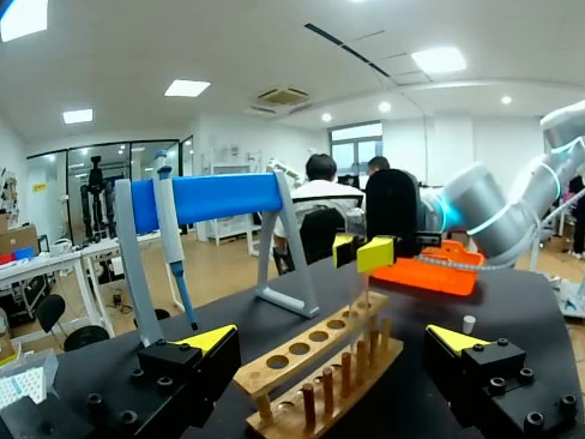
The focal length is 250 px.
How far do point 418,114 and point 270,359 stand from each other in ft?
18.647

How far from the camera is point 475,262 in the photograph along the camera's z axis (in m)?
0.517

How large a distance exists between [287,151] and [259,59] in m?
3.189

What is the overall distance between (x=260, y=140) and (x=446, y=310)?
213.11 inches

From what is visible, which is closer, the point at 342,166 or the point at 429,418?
the point at 429,418

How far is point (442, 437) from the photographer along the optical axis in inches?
5.98

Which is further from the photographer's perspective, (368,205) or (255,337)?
(255,337)

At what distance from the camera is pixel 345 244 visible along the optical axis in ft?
0.784

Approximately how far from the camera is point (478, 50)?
187.5 cm

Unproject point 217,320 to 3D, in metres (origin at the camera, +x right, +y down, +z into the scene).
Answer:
(-0.151, 0.193, 0.455)

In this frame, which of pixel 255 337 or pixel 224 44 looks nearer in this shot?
pixel 255 337

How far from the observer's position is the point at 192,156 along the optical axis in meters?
4.920

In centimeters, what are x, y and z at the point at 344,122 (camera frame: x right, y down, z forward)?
(122.4, -240.8, 590.4)

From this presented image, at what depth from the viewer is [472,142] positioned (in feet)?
12.851

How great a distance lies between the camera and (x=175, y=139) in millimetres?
5421

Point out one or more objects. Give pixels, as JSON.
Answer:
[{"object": "tube", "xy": [360, 294]}, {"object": "rack", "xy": [319, 376]}]

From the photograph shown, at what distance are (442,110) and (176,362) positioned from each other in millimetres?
5563

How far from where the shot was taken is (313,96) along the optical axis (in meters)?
4.192
